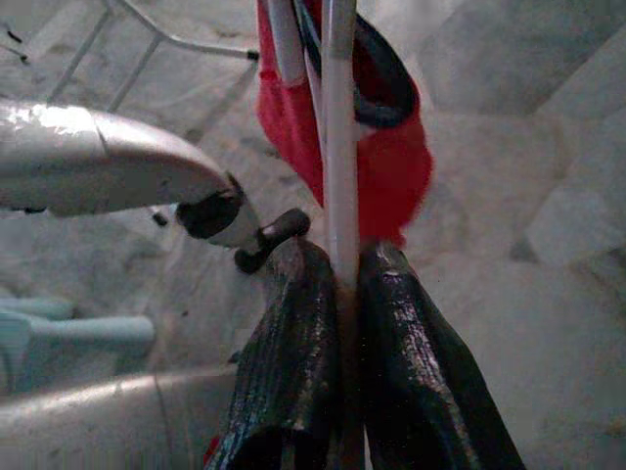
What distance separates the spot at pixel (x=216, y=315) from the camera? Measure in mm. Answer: That's 801 millimetres.
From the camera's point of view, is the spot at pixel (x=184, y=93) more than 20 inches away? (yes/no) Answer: yes
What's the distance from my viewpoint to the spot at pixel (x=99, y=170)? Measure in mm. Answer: Approximately 320 millimetres.
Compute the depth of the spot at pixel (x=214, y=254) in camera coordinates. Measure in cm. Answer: It's 85.0 centimetres away.
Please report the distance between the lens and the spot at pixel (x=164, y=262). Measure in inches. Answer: I'd estimate 34.8 inches.
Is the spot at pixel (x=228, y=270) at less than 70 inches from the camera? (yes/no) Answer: yes
